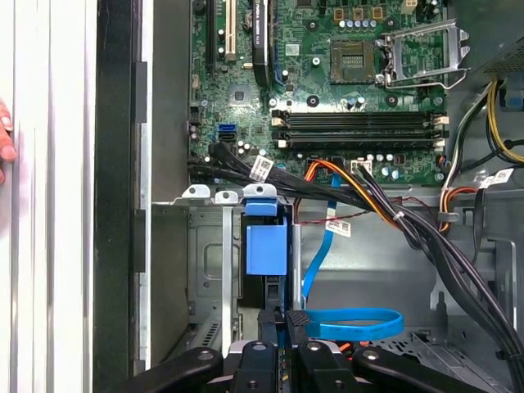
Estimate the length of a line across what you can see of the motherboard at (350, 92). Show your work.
Actual size ≈ 24.5 cm
Endpoints: (190, 92), (444, 92)
Size in pixels = 444 - 190 = 254 px
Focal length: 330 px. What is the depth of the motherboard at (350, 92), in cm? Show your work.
Depth = focal length * actual size / size in pixels = 330 * 24.5 / 254 = 31.8 cm
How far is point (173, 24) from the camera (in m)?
0.27
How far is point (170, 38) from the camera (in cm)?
25.7
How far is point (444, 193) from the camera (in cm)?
29.4
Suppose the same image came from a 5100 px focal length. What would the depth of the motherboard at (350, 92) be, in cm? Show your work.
Depth = focal length * actual size / size in pixels = 5100 * 24.5 / 254 = 491.9 cm
